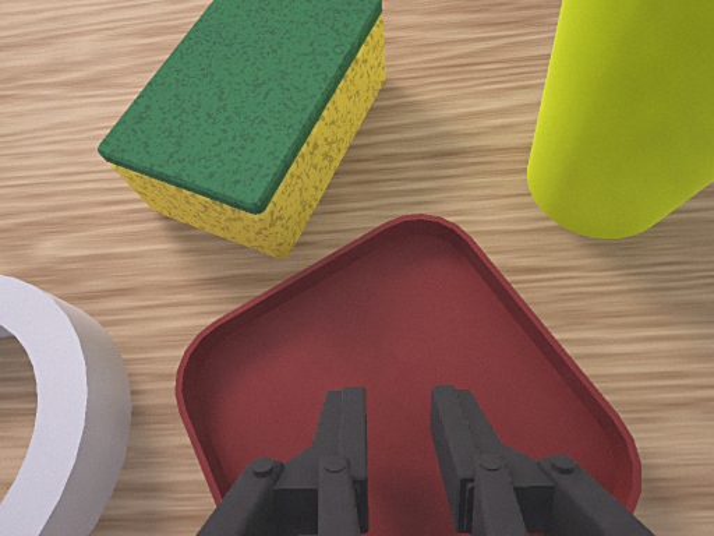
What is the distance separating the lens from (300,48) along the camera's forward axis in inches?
6.43

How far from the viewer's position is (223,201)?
0.143 metres

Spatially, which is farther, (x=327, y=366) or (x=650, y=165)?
(x=327, y=366)

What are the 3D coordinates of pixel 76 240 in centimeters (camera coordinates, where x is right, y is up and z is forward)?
(-11.4, 1.1, 18.6)

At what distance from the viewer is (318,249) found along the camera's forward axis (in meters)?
0.174

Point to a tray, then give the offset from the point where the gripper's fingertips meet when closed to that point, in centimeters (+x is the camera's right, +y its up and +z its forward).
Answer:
(396,346), offset (0.2, 1.4, 2.2)

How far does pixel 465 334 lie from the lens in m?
0.152

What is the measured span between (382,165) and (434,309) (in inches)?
2.58

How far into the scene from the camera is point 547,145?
0.146 m

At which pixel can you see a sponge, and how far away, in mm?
(253,116), 152 mm

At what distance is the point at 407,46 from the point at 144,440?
0.195 metres

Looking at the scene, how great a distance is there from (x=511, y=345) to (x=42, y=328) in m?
0.149

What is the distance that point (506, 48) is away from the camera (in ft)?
0.678

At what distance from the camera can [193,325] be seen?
0.166 m

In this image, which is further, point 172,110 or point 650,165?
point 172,110

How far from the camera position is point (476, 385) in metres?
0.145

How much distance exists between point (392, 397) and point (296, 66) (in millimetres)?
117

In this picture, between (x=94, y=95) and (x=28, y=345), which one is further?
(x=94, y=95)

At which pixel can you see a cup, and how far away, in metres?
[625, 115], 0.110 metres

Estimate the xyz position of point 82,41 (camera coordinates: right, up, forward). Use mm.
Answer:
(-142, 117, 238)
